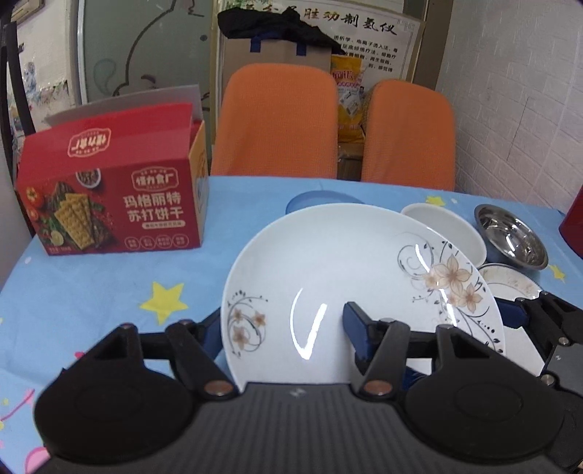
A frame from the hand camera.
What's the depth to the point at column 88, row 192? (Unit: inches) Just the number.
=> 8.2
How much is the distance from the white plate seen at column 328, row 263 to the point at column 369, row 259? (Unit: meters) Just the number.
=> 0.030
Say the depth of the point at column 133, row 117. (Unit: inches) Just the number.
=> 8.1
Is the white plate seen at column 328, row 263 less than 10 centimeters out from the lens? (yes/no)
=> no
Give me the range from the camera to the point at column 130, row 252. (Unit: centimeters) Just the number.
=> 26.7
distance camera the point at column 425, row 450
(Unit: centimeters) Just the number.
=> 3.8
